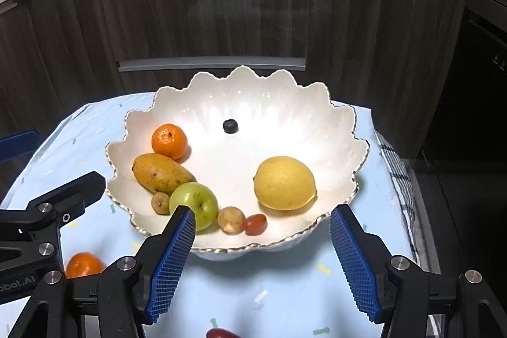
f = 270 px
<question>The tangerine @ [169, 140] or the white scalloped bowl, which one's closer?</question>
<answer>The tangerine</answer>
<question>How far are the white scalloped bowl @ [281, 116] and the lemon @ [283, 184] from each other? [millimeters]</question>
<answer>Approximately 145 mm</answer>
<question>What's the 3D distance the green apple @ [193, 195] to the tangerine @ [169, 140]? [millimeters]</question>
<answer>Approximately 101 mm</answer>
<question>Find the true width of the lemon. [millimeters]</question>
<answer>Approximately 59 mm</answer>
